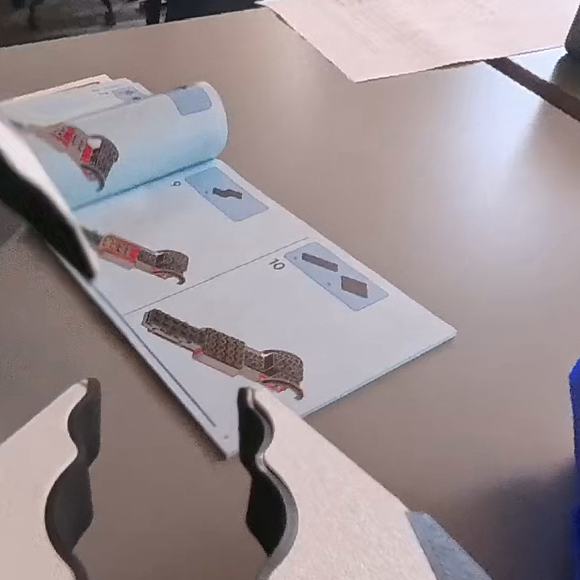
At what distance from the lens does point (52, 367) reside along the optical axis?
252mm

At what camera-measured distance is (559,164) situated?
42.1 cm

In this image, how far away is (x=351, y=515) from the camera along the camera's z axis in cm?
9.2

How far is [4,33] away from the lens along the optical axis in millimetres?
3052

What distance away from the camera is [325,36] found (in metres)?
0.579

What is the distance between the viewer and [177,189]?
0.375 metres

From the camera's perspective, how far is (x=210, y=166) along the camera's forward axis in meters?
0.397

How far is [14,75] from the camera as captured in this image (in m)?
0.504
